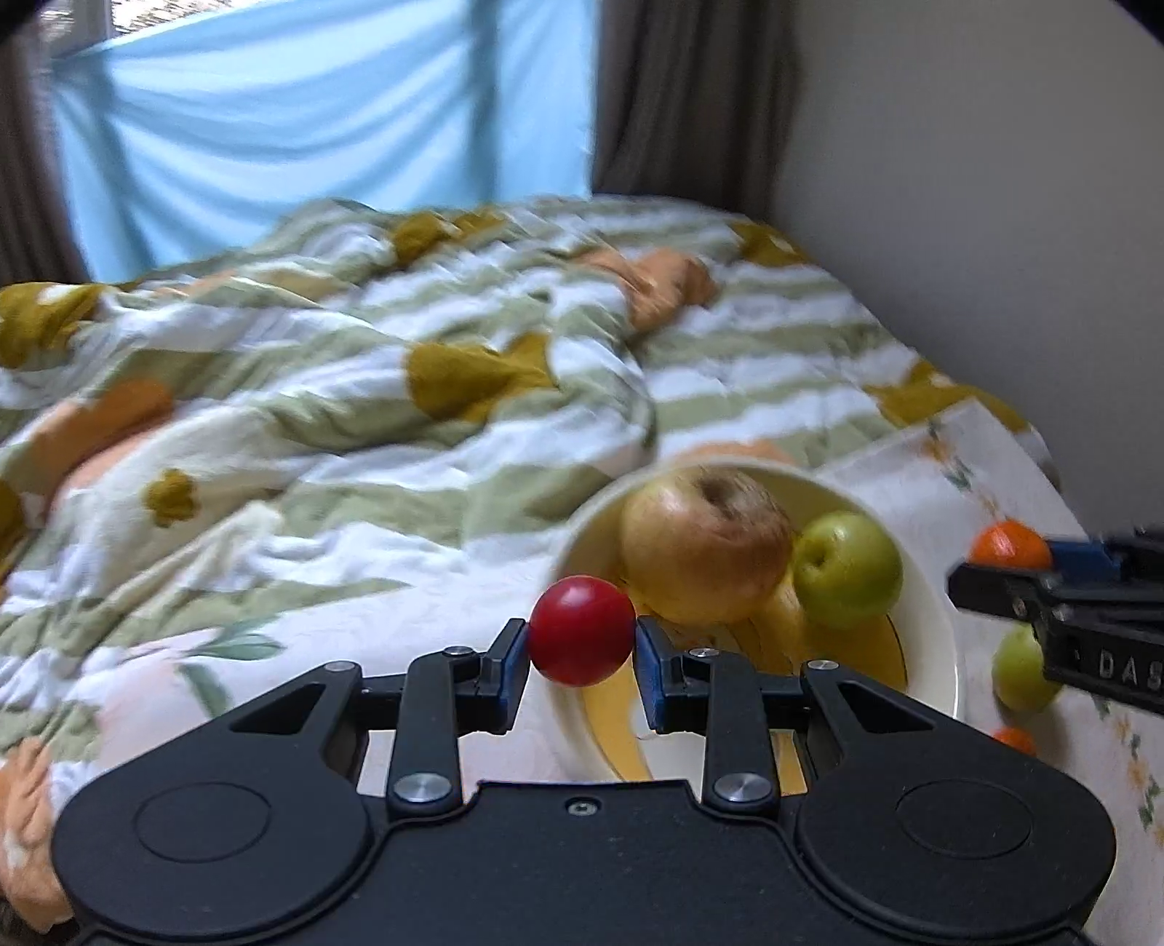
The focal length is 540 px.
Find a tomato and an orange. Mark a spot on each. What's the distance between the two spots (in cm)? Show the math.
Tomato: at (583, 622), depth ~ 13.0 cm
Orange: at (1008, 543), depth ~ 15.1 cm
Difference across the image ~ 15.5 cm
Depth difference = 15.1 - 13.0 = 2.1 cm
Total distance = sqrt(difference across the image**2 + depth difference**2) = sqrt(15.5**2 + 2.1**2) = 15.6 cm
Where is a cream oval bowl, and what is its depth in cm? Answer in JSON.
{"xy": [923, 615], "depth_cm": 22.4}
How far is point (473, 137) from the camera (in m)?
1.07
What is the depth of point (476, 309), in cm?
73.0
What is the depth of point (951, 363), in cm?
81.0
